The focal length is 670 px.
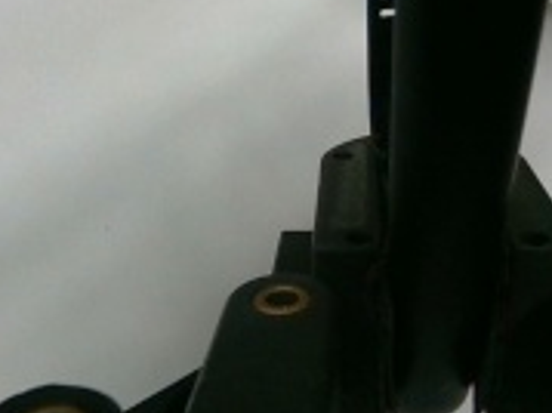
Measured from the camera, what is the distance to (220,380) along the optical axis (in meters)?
0.064

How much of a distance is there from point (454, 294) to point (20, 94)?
23.4cm

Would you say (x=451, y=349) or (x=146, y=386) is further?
(x=146, y=386)

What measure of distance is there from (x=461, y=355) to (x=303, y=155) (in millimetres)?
173

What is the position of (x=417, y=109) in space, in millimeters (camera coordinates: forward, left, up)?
(64, -14, 9)

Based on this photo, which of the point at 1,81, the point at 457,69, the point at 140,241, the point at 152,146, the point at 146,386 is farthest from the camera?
the point at 1,81

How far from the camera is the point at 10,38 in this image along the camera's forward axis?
28.8 centimetres

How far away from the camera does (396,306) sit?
7.9 cm

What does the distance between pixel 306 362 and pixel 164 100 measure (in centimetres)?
21.4

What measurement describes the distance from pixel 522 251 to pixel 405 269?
14mm

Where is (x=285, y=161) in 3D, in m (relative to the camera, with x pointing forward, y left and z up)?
(0.247, -0.004, 0.016)

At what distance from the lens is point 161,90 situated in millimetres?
269

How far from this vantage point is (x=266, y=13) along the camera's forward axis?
0.295 m

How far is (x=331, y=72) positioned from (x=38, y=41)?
0.401ft

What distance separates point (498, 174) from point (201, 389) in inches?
1.41

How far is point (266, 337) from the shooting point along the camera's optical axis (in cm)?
6.9

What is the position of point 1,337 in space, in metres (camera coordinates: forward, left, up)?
(0.211, 0.080, -0.039)

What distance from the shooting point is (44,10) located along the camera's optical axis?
0.299 metres

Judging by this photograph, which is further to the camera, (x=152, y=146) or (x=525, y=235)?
(x=152, y=146)

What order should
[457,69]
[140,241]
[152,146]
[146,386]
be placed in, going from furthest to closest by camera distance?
1. [152,146]
2. [140,241]
3. [146,386]
4. [457,69]

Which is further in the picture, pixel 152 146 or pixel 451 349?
pixel 152 146

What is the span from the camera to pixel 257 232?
0.229 m

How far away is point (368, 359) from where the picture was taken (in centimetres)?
7.7
